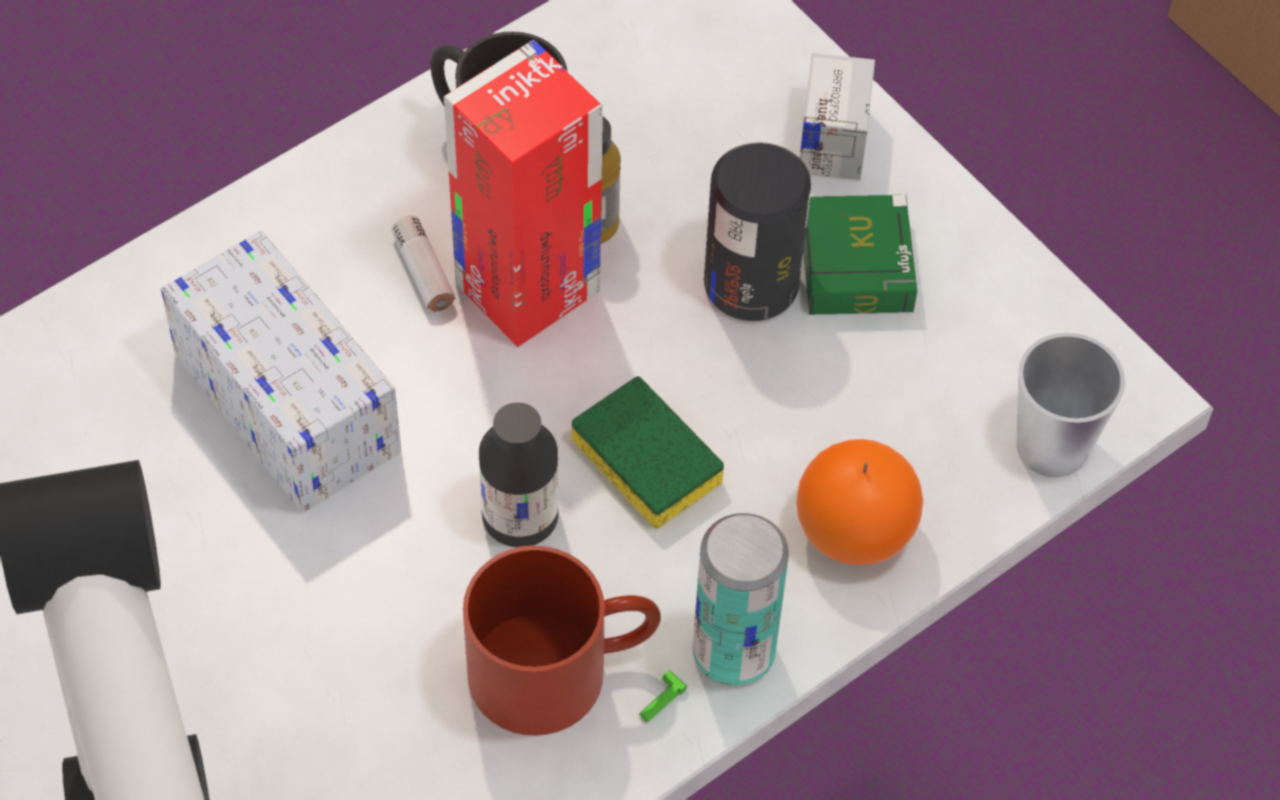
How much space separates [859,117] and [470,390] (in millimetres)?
332

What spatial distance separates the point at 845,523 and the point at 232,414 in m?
0.41

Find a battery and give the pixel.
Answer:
(423, 263)

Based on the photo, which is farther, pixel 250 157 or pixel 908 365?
pixel 250 157

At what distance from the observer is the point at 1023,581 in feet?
9.34

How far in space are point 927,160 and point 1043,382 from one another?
0.743 ft

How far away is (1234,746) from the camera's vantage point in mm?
2750

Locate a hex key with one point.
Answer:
(664, 696)

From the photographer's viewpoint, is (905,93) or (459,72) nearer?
(459,72)

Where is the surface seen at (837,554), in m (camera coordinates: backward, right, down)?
(-1.768, 0.126, 0.098)

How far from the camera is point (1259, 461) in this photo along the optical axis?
2.93 m

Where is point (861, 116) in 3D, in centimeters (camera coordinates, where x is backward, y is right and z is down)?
(-192.8, 15.4, -19.7)

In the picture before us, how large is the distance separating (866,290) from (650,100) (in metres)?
0.23

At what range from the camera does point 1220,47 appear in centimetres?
319.5

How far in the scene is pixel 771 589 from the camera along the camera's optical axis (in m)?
1.66

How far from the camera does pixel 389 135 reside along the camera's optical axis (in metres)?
1.98

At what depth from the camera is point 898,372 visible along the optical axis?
1.88 m

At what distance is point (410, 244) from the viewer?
190.8 centimetres

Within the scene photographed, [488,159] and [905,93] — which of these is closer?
[488,159]
